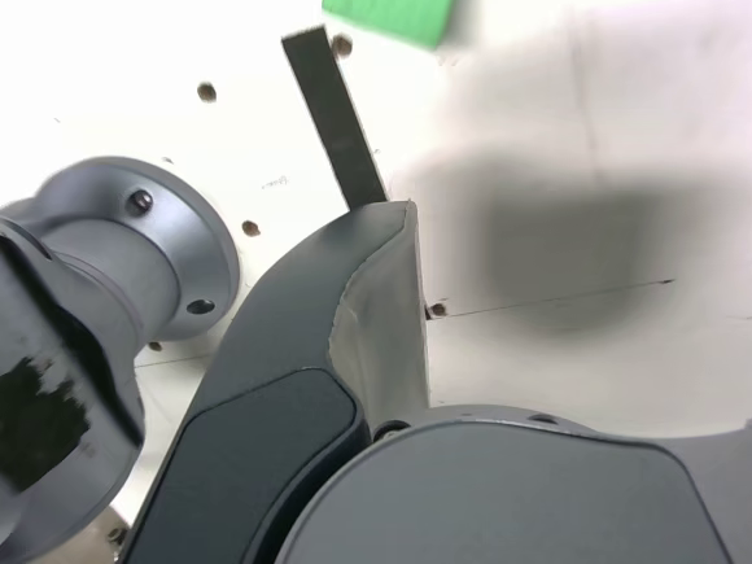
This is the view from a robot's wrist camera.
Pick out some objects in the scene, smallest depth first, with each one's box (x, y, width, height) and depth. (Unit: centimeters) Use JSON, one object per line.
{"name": "black strip", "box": [0, 236, 144, 213], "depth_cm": 18.2}
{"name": "black strip", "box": [283, 27, 105, 182], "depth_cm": 20.8}

